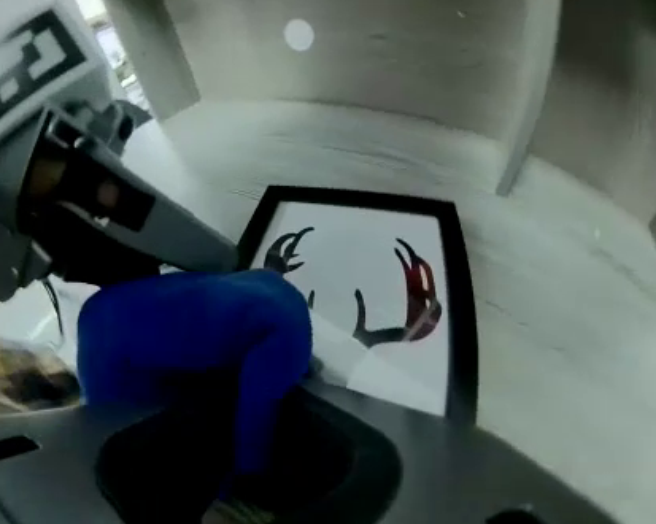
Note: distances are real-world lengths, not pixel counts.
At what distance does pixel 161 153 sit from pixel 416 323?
0.410 metres

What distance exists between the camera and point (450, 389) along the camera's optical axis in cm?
11.7

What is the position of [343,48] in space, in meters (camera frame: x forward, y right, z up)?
(0.283, 0.042, 0.302)

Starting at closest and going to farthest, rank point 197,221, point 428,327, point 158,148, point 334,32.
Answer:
1. point 197,221
2. point 428,327
3. point 334,32
4. point 158,148

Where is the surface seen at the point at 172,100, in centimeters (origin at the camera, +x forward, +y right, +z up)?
(40.2, -33.3, 37.7)

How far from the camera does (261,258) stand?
16.1 cm

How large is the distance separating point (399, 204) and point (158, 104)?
545 mm

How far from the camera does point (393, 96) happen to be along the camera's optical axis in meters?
0.310

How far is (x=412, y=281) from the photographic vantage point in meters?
0.153

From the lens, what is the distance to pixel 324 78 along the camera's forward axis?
33.1 centimetres

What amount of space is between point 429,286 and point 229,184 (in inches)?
8.16

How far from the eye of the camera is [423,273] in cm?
15.7

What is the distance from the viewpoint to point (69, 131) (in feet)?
0.175

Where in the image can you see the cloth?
(192, 331)

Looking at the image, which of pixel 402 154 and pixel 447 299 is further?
pixel 402 154

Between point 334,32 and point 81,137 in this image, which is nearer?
point 81,137

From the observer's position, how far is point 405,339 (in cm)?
13.3

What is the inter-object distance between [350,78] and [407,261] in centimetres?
31.1
